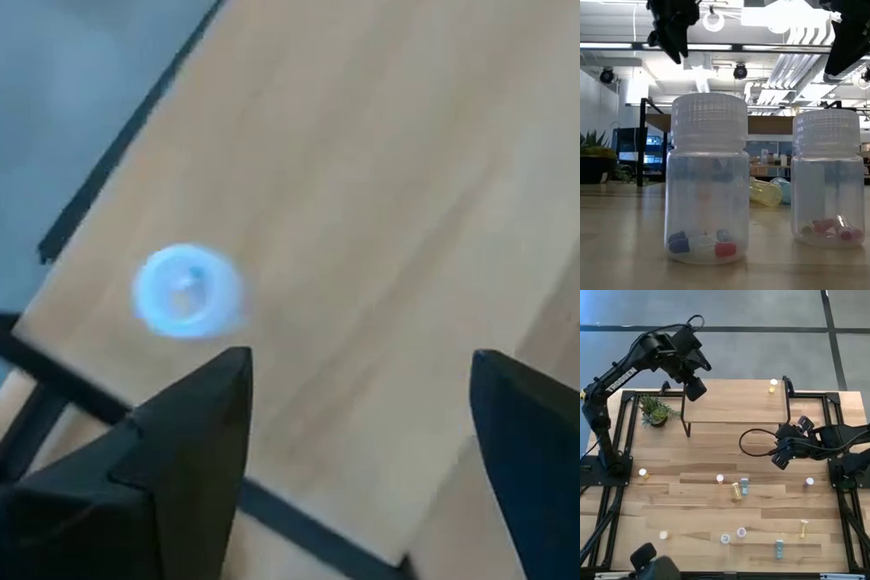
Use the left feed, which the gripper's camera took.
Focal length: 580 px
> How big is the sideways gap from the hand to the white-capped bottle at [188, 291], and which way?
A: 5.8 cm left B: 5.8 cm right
A
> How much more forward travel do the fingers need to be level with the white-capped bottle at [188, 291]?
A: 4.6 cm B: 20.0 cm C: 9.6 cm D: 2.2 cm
C
